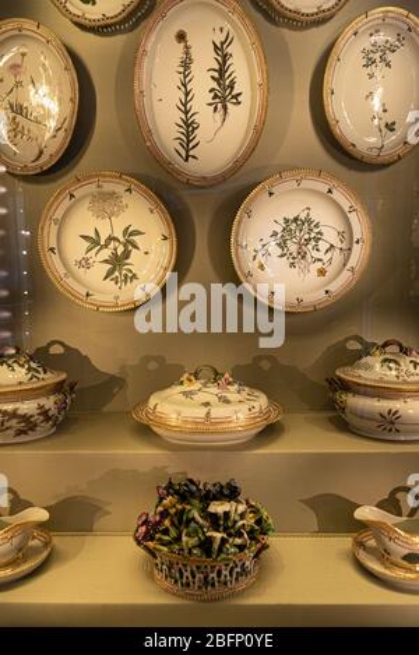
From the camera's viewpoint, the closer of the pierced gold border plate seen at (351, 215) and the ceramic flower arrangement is the ceramic flower arrangement.
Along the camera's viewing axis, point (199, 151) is 2.14 meters out.
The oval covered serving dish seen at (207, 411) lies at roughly 1.91 meters from the camera.
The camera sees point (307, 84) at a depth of 2.17 meters.
